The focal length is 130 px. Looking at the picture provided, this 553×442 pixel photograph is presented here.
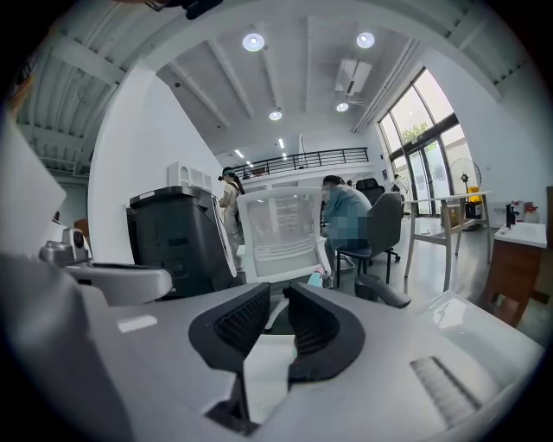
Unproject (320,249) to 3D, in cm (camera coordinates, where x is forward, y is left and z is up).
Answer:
(48.5, -16.1, -11.4)

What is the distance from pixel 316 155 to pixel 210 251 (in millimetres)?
3486

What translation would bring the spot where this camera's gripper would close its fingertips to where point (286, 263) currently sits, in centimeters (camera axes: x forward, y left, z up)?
(35.3, -3.3, -10.4)

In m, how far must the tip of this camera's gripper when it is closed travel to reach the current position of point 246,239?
0.35

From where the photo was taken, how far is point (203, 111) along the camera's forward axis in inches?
94.58

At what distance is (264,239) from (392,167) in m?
3.54

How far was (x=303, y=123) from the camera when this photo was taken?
3099 millimetres

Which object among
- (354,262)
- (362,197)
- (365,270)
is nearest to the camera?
(365,270)

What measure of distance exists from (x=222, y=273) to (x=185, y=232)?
25.4cm

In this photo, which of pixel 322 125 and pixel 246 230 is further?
pixel 322 125

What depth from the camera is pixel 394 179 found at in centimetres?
239.1

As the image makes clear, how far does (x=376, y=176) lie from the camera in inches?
113.20

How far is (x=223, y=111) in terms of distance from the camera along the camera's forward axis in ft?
8.82

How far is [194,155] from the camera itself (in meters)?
1.37

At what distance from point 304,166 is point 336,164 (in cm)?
83.0

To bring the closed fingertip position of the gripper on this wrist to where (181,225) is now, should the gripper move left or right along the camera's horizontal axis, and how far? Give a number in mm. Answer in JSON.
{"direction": "left", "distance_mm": 341}

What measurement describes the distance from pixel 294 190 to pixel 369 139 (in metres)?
3.81

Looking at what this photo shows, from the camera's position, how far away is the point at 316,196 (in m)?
0.44

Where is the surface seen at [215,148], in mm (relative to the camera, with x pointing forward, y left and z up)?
(3368, 1884, 2126)

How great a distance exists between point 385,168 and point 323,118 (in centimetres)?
211.1

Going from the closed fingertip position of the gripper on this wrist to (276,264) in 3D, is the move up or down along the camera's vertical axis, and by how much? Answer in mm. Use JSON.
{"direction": "down", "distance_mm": 106}

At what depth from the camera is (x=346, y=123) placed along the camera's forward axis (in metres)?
2.90

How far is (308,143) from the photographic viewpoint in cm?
325.1

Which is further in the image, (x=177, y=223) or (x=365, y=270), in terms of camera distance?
(x=365, y=270)

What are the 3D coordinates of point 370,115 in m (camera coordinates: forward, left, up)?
(2.142, -2.086, 2.419)

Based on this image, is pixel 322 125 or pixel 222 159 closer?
pixel 322 125

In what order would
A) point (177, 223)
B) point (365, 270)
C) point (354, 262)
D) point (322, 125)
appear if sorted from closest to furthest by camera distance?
point (177, 223) → point (365, 270) → point (354, 262) → point (322, 125)
